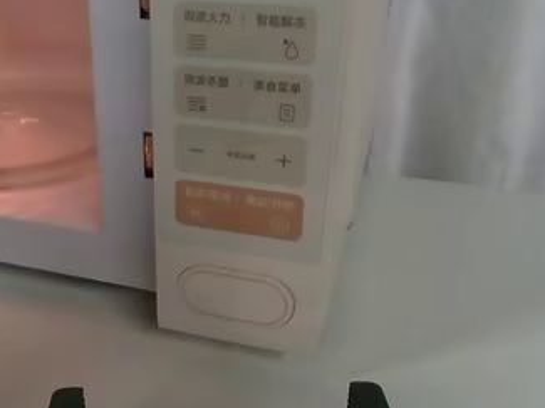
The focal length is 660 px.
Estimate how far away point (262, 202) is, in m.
0.291
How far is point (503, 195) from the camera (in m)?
0.508
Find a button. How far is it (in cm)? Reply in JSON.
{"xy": [228, 294], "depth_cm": 31.6}
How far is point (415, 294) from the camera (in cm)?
39.1
